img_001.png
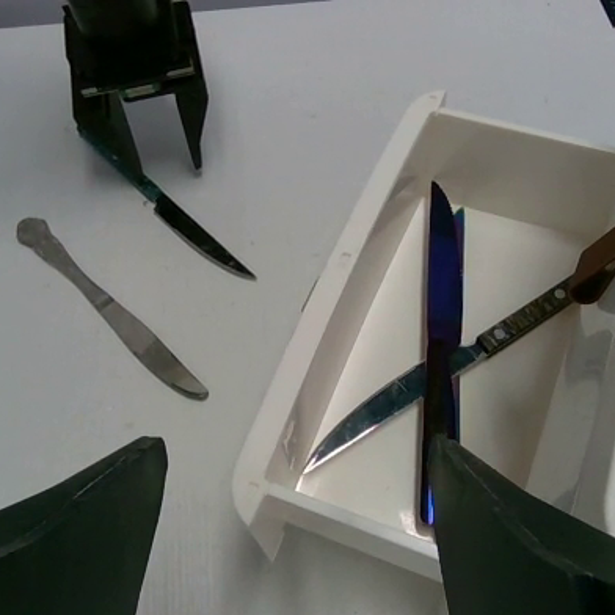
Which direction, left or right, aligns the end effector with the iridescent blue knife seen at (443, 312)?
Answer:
The iridescent blue knife seen at (443, 312) is positioned to the gripper's right.
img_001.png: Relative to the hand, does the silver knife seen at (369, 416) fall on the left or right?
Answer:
For alignment with the silver knife seen at (369, 416), the direction of travel is right.
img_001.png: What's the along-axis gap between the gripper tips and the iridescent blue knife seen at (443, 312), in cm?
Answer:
Looking down the gripper's axis, the fingertips are behind the iridescent blue knife seen at (443, 312) by 17.0 cm.
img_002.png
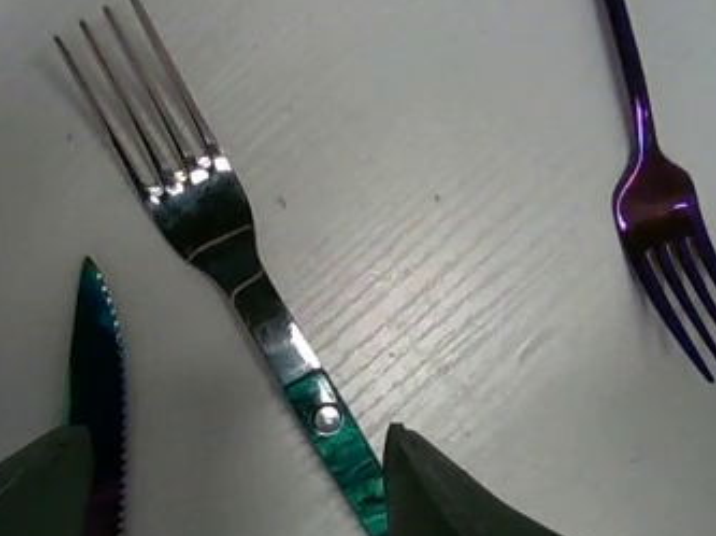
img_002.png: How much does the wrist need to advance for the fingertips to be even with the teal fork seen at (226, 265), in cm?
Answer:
The gripper's remaining advance to be level with the teal fork seen at (226, 265) is 7.1 cm.
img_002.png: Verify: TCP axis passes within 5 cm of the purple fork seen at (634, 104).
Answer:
No.
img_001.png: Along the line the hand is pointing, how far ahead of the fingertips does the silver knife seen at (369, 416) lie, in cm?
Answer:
The gripper's remaining advance to be level with the silver knife seen at (369, 416) is 11.1 cm.
